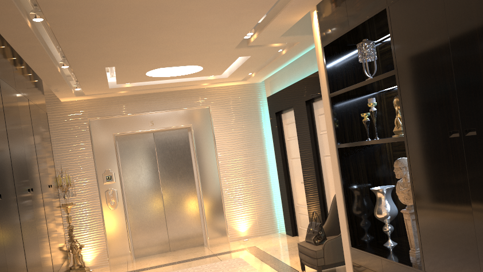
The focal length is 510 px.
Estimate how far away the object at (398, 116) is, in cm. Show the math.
Endpoints: (395, 96), (398, 136)
Actual size ≈ 31.1 cm
Size in pixels = √((398 − 395)² + (136 − 96)²) = 40 px
Depth = focal length × actual size / size in pixels = 510 × 31.1 / 40 = 396.5 cm
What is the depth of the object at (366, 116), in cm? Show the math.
Endpoints: (367, 98), (370, 140)
Actual size ≈ 36.1 cm
Size in pixels = √((370 − 367)² + (140 − 98)²) = 42 px
Depth = focal length × actual size / size in pixels = 510 × 36.1 / 42 = 438.4 cm
